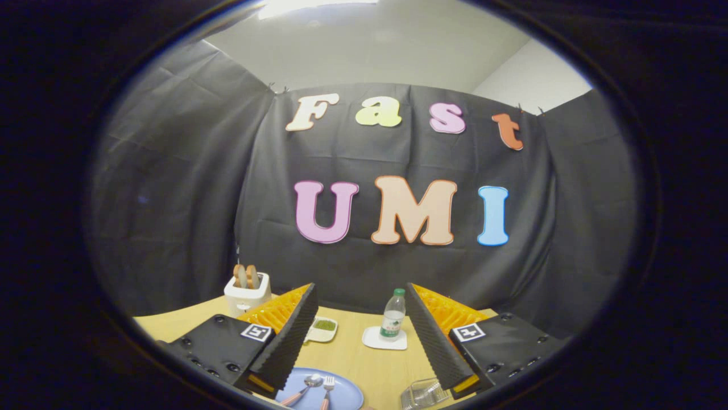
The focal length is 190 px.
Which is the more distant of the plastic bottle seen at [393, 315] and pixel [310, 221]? Pixel [310, 221]
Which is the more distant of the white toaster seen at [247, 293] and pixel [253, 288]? Pixel [253, 288]
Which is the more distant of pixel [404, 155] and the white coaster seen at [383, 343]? Pixel [404, 155]
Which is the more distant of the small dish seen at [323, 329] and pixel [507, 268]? Pixel [507, 268]
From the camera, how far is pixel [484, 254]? 65.6 centimeters
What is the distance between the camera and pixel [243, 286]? 41.8 centimeters
